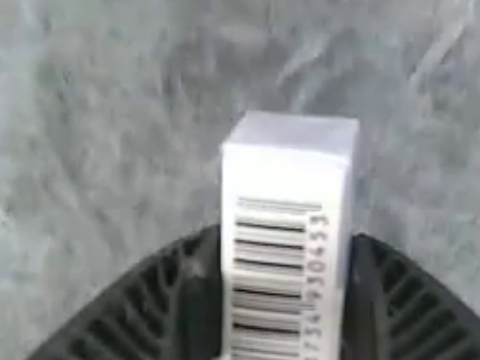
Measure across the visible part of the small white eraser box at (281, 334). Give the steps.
True span ≈ 1.7 cm
Edge pixels: (221, 330), (339, 338)
Span in pixels = √((339 - 221)² + (338 - 330)²) = 118 px
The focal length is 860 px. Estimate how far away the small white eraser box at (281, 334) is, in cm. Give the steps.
Distance = focal length × true span / span in pixels = 860 × 1.7 / 118 = 12.4 cm
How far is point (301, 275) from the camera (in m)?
0.122
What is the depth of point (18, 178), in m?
0.278
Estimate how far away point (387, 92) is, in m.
0.263
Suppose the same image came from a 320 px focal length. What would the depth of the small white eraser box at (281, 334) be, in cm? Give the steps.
Distance = focal length × true span / span in pixels = 320 × 1.7 / 118 = 4.6 cm
